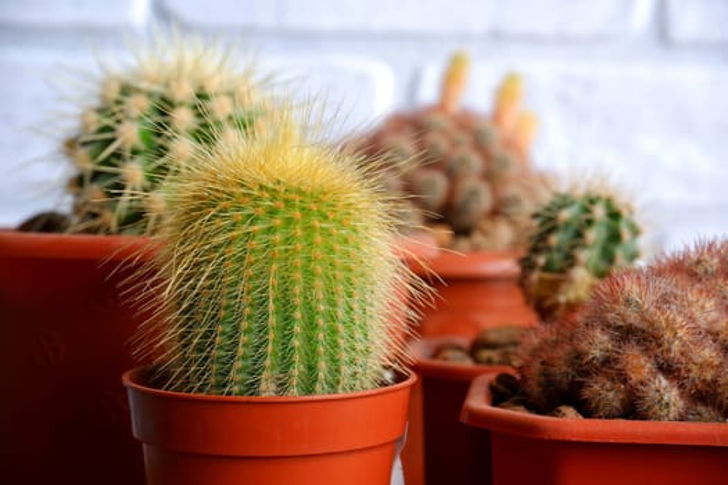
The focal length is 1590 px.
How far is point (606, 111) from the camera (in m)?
0.738
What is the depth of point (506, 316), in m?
0.574
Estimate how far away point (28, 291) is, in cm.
48.2
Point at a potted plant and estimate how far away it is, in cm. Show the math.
Location: (465, 200)
Edge pixels: (454, 56), (476, 333)
Apparent size = sqrt((476 - 454)^2 + (333 - 56)^2) = 278 px
Physical size: about 10.9 cm
Distance from the camera = focal length * physical size / apparent size = 1590 * 10.9 / 278 = 62.3 cm
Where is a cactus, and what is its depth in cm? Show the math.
Location: (278, 270)
Edge pixels: (264, 124), (291, 392)
Apparent size = sqrt((291 - 264)^2 + (392 - 124)^2) = 269 px
Physical size: about 7.0 cm
Distance from the camera = focal length * physical size / apparent size = 1590 * 7.0 / 269 = 41.4 cm
